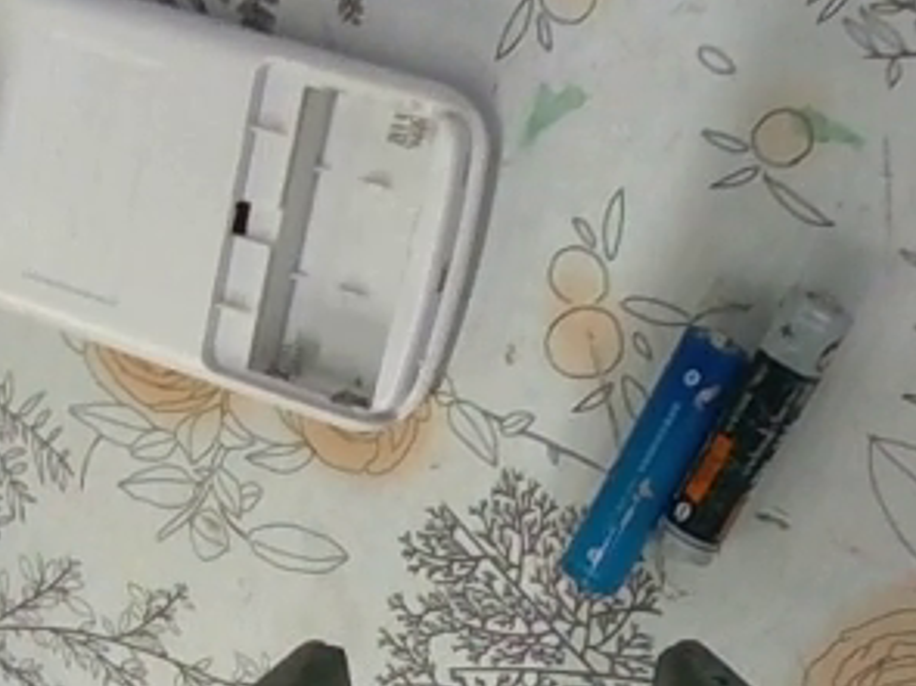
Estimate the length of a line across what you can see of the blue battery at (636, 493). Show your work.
Physical size ~ 4.3 cm
Opposite edges: (585, 589), (722, 335)
Size in the image = sqrt((722 - 585)**2 + (589 - 335)**2) = 289 px
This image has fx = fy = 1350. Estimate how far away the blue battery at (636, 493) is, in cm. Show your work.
Distance = focal length * physical size / size in the image = 1350 * 4.3 / 289 = 20.1 cm
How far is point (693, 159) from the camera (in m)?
0.194
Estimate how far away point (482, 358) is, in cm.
21.5
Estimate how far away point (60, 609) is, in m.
0.266
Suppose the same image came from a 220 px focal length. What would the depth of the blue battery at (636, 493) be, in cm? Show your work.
Distance = focal length * physical size / size in the image = 220 * 4.3 / 289 = 3.3 cm
